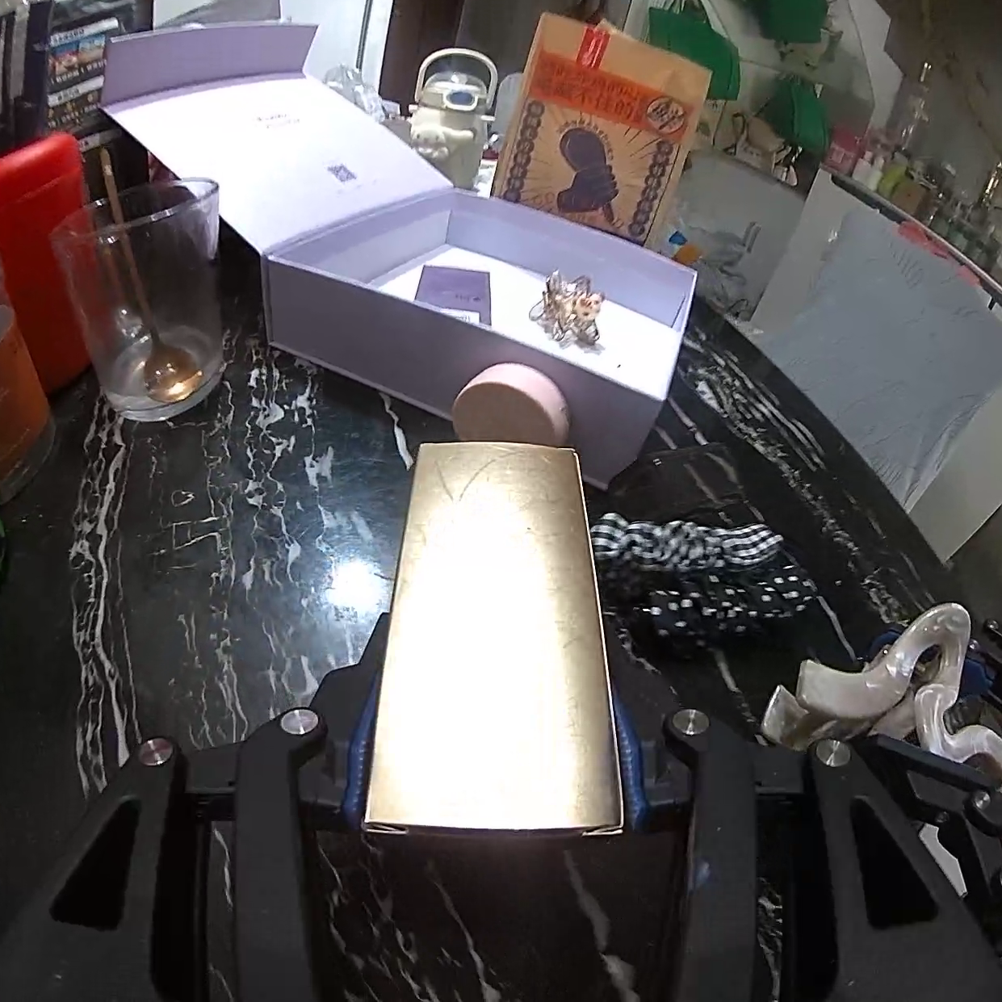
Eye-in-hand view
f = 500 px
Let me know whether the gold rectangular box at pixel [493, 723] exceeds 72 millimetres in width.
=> no
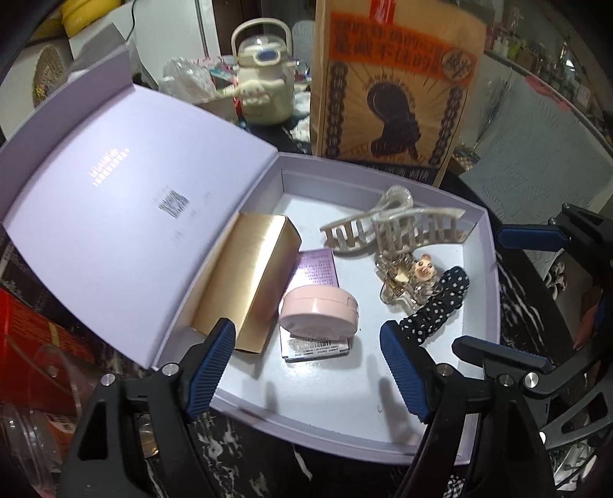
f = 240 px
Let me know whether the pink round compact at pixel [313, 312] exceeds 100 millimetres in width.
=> no
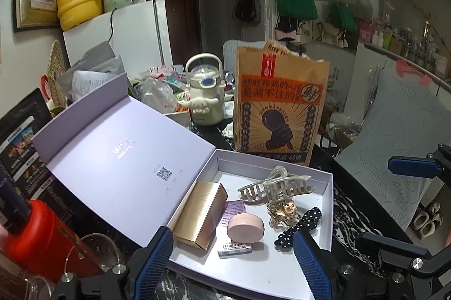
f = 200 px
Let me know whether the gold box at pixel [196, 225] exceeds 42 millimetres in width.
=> yes
